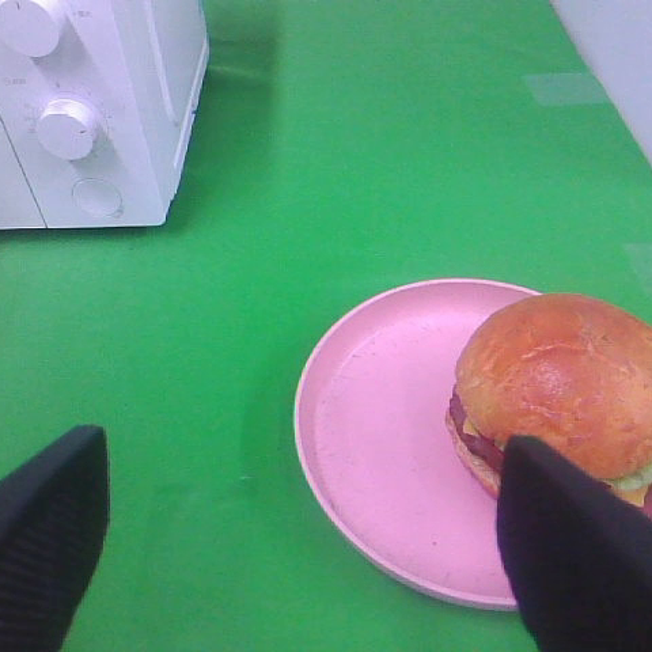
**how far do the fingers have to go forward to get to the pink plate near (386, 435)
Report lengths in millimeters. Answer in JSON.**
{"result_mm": 236}

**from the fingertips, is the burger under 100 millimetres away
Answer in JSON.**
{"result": false}

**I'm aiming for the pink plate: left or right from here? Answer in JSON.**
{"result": "right"}

